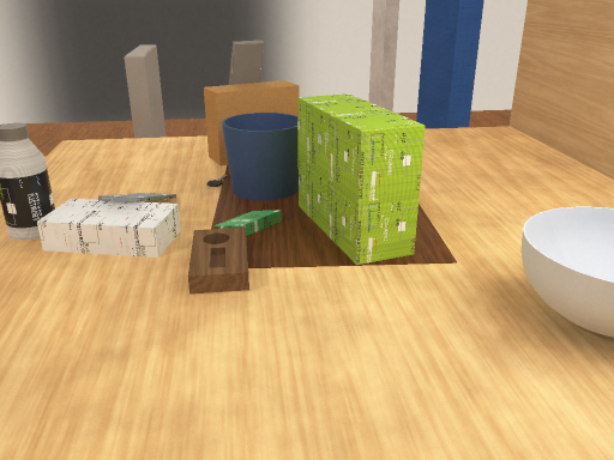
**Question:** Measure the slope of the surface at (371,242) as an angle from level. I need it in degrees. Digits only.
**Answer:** 90

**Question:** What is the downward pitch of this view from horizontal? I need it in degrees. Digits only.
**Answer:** 24

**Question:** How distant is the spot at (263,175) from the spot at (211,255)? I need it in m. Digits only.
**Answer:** 0.19

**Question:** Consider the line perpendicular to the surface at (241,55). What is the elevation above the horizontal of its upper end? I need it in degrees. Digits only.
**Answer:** 23

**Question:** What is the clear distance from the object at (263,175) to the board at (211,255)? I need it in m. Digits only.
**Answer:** 0.13

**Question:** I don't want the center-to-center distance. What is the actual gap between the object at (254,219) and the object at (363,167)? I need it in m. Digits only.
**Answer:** 0.04

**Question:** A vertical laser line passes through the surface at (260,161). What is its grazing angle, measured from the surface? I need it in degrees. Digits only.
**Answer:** 6

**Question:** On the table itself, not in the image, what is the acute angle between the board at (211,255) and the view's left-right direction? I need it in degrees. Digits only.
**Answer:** 83

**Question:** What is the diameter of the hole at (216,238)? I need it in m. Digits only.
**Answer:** 0.03

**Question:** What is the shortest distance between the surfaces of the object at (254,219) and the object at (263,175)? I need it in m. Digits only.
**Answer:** 0.03

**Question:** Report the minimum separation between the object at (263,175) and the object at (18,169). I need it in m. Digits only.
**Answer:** 0.21

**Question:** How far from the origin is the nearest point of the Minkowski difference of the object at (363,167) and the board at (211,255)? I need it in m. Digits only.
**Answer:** 0.09

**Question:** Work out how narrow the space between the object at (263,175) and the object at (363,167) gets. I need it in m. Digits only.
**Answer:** 0.03

